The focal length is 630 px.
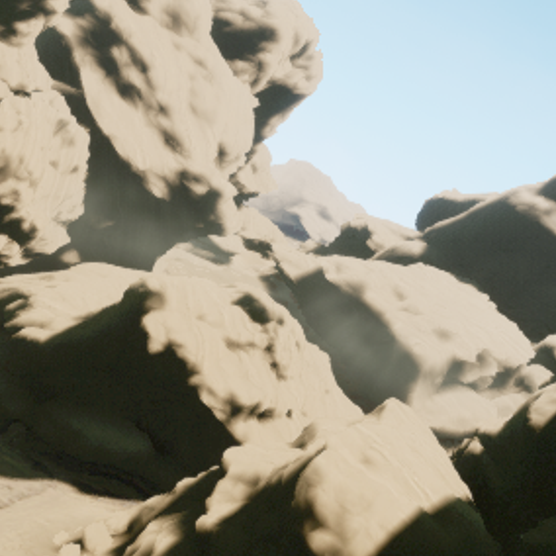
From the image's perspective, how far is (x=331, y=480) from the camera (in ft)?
83.8

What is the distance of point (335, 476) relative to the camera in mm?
25677

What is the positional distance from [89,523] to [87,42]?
62798 millimetres

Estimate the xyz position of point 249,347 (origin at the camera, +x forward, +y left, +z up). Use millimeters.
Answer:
(44232, 1595, -4749)

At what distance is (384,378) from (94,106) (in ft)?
146

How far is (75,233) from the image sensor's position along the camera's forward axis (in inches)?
2898

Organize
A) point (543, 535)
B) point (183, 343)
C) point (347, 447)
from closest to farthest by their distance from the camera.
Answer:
1. point (543, 535)
2. point (347, 447)
3. point (183, 343)

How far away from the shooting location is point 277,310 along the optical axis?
46403 mm

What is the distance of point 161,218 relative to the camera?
3105 inches

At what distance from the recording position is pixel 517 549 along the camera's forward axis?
92.6 feet

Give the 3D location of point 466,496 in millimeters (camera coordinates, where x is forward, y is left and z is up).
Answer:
(30317, -9524, -10888)

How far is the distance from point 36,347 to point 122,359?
5.07 metres

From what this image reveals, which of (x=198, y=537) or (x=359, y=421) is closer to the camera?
(x=198, y=537)

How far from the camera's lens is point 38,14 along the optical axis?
58946 mm

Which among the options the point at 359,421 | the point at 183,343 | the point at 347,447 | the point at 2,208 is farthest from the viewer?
the point at 2,208

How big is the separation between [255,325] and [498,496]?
20.0m

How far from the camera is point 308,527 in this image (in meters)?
24.4

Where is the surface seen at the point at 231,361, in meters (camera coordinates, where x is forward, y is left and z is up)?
(42.76, 2.68, -5.47)

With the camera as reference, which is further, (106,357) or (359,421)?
(106,357)

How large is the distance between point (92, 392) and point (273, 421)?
11.6m

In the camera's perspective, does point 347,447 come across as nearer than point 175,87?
Yes

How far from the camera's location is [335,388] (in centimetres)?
5528

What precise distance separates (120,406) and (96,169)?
38.5 metres
